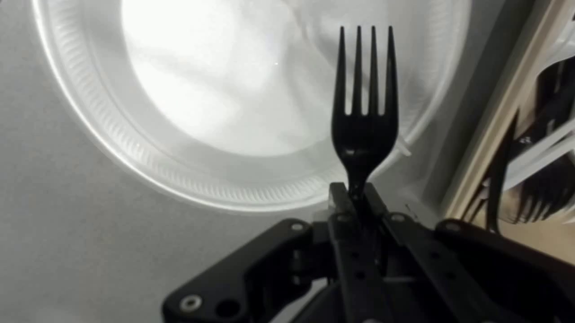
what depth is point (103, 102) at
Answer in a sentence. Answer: The camera is 7.8 inches from point (103, 102).
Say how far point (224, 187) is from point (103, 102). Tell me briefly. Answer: roughly 3.6 inches
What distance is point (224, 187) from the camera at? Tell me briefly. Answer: 9.1 inches from the camera.
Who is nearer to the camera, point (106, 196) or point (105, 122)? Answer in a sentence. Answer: That's point (105, 122).
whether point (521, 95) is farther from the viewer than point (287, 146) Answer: No.
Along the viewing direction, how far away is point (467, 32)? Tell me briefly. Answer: Roughly 8.0 inches.
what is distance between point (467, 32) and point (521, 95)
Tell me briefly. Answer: About 2.2 inches apart.
